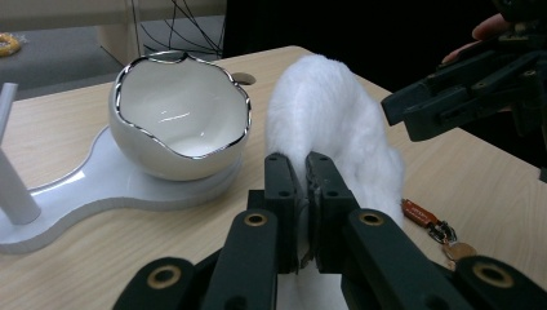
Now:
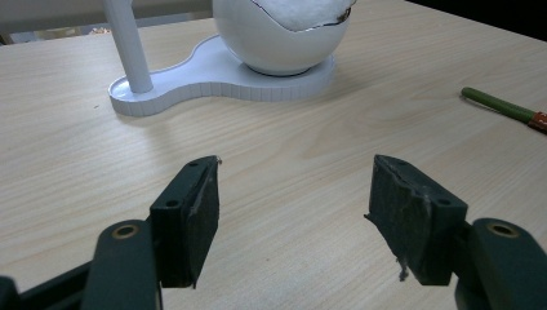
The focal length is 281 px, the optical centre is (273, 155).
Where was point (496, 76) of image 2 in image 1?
hidden
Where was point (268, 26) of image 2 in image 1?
[167, 156]
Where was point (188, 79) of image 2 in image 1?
[85, 195]
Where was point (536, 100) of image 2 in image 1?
[406, 176]
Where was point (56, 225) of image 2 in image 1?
out of view
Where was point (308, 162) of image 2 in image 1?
hidden
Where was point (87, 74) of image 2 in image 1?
out of view
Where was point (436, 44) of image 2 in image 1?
hidden
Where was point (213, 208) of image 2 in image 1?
on the gripper
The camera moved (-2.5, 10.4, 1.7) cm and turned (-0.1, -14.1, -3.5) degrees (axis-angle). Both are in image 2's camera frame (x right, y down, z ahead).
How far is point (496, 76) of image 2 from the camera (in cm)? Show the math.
Match in image 1: hidden, so can't triangulate
Depth by eye ≈ 35.1 cm
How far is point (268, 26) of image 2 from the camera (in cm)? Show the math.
Match in image 1: (167, 156)
Lens distortion: small
With the camera's turn undone = (167, 156) rotated by (0.1, 14.1, 3.5) degrees = (241, 151)
Disparity in y = 151 - 26 = 125 px
Pixels from centre = 151 - 155 = -4 px
Depth = (focal length · move down - pixels from centre · move ahead) / disparity = (281 · 10.4 - (-4) · 1.7) / 125 = (2922.4 - (-6.8)) / 125 = 2929.2 / 125 = 23.4 cm
